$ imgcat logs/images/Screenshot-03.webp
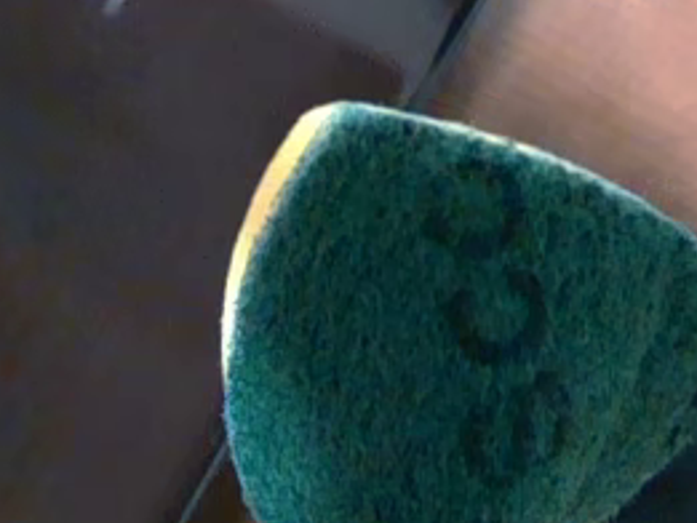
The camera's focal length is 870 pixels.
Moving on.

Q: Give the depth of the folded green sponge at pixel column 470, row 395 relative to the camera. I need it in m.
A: 0.072
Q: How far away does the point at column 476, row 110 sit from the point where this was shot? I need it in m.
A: 0.207
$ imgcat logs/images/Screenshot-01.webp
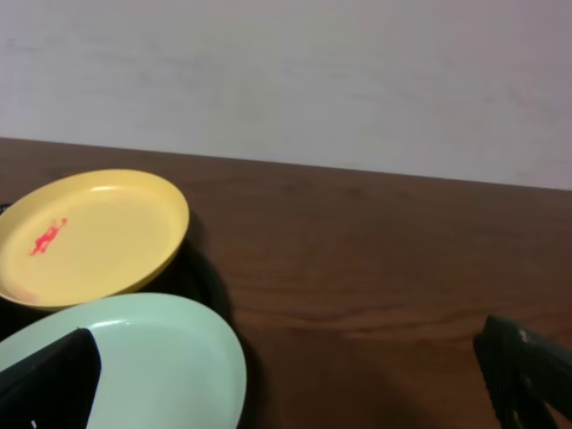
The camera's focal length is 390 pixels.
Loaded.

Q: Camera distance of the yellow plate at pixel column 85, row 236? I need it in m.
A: 0.370
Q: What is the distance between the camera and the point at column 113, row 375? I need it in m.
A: 0.252
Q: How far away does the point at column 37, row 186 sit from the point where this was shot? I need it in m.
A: 0.486
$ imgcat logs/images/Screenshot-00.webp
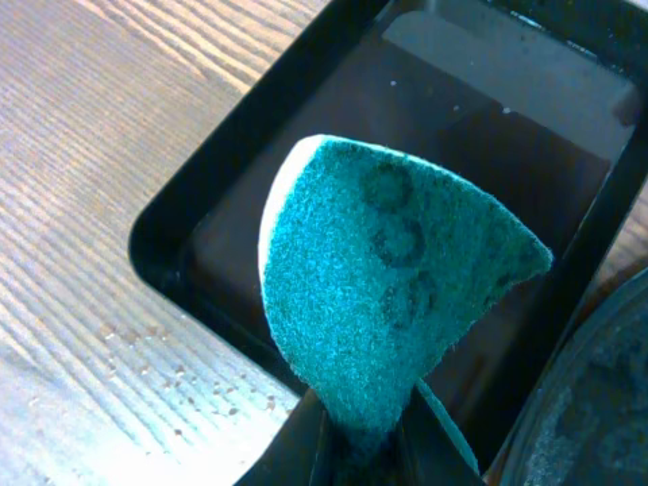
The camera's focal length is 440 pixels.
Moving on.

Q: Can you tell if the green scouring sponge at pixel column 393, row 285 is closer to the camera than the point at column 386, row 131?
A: yes
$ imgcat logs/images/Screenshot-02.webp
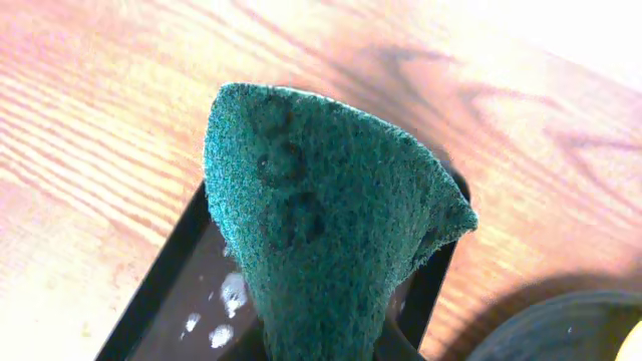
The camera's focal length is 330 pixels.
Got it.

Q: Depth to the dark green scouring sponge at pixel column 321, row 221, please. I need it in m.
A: 0.067
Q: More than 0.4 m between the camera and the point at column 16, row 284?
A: no
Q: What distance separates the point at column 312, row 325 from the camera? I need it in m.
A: 0.062
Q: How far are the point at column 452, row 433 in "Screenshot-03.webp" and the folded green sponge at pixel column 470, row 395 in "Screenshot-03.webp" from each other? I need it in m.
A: 0.004
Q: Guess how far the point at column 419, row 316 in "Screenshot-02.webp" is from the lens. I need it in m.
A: 0.237
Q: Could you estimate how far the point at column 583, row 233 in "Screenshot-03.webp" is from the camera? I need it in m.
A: 0.074
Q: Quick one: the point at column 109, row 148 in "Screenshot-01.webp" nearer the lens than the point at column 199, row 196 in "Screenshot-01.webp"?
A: no
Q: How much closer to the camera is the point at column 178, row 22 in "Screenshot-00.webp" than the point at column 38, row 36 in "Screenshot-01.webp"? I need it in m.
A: 0.246
